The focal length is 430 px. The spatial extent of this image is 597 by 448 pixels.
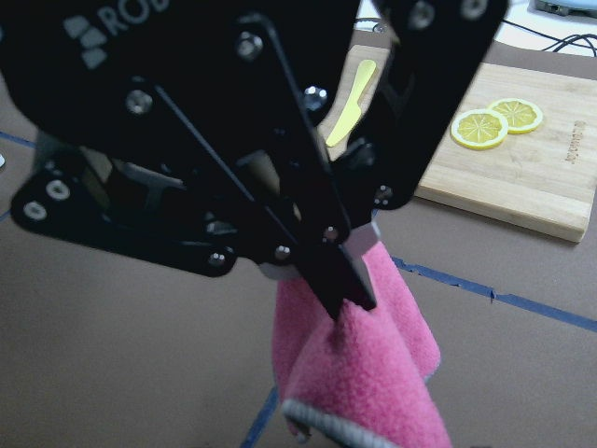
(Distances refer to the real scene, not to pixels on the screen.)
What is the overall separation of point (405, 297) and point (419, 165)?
88 mm

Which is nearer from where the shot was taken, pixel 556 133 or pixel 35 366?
pixel 35 366

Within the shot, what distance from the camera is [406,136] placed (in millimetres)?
110

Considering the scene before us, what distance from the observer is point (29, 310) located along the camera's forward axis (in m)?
0.409

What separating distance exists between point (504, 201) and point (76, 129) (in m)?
0.389

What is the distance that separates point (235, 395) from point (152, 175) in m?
0.260

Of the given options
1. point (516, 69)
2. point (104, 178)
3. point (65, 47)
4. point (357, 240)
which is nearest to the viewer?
point (65, 47)

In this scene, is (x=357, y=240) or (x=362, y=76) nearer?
(x=357, y=240)

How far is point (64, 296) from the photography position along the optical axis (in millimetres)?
415

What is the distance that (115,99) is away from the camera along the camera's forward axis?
8.8 cm

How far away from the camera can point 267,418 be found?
31.8 centimetres

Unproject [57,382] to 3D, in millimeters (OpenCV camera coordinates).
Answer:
(-201, 133, 357)

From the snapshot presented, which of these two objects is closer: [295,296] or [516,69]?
[295,296]

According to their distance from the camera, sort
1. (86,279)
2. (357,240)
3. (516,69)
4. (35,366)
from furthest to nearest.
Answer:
1. (516,69)
2. (86,279)
3. (35,366)
4. (357,240)

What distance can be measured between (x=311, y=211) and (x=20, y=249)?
18.09 inches

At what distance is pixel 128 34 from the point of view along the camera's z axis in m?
0.080

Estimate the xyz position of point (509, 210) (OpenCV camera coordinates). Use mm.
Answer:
(191, -11, 393)

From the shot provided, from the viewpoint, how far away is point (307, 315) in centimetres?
16.9

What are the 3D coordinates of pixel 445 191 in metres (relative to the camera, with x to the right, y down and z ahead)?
(0.141, -0.030, 0.417)

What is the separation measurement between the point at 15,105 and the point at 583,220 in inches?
16.50

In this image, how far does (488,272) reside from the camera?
1.216 feet

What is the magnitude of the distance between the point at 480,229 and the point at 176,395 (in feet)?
0.988

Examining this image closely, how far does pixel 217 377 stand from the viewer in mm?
343
